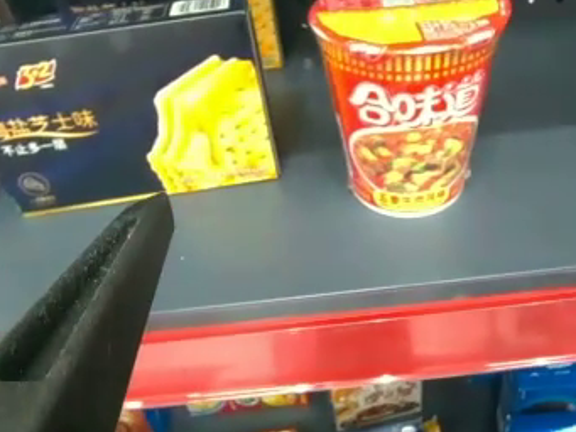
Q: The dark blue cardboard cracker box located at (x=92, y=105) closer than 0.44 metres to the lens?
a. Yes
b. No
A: a.
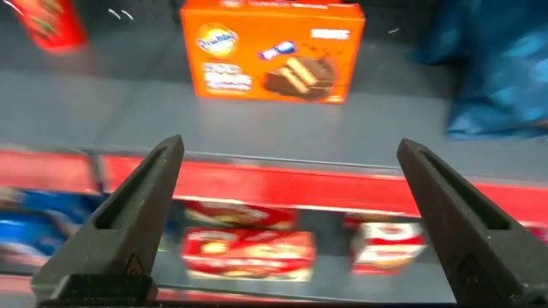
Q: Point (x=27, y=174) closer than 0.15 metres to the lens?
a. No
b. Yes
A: a.
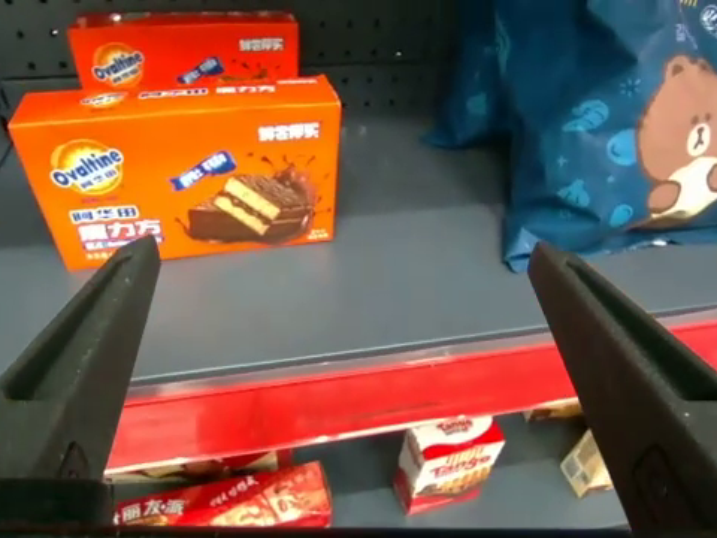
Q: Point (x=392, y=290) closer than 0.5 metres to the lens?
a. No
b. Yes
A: b.
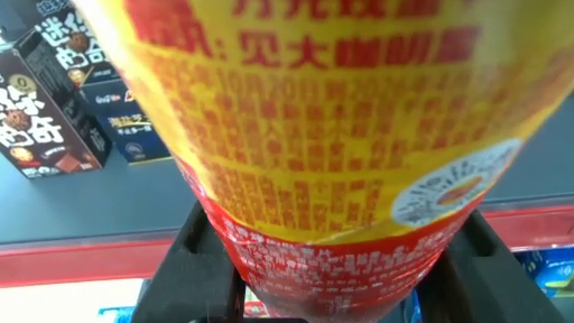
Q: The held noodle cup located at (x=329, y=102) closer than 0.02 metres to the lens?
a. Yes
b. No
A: b.
